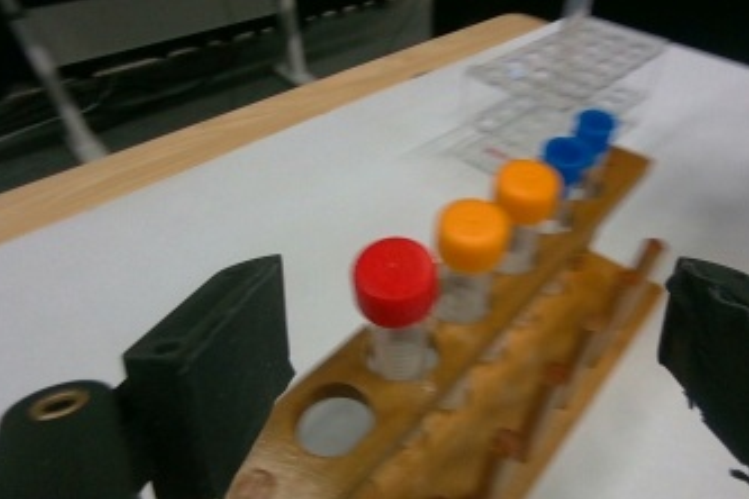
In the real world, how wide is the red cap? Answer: 18 mm
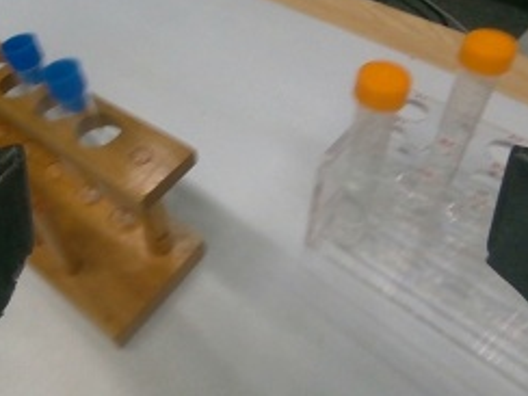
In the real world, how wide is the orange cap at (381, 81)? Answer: 19 mm
